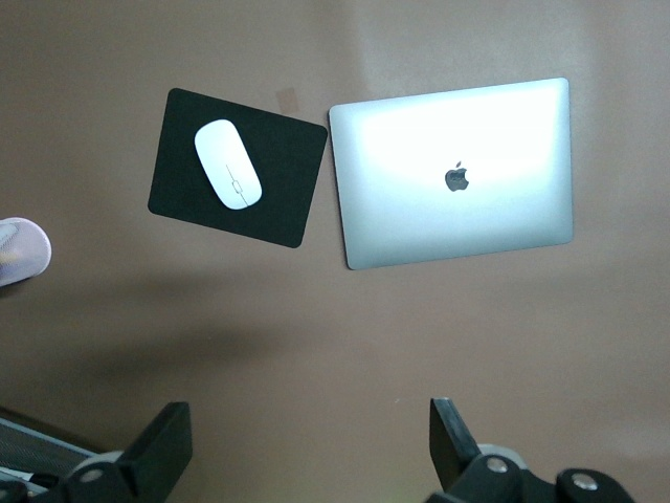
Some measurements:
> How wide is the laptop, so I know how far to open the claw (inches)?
~8.2 inches
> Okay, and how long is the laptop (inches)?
~12.0 inches
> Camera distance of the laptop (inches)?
~20.5 inches
